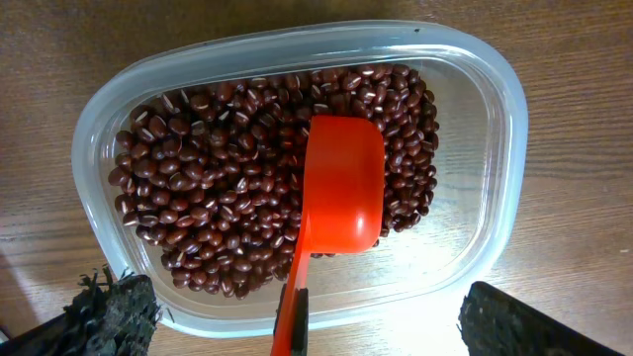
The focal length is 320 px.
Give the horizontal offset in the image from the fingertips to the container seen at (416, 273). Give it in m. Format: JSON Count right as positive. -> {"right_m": 0.074}
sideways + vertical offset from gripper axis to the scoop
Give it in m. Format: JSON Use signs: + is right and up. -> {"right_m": 0.011, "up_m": 0.023}
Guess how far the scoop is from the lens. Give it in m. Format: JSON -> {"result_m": 0.118}
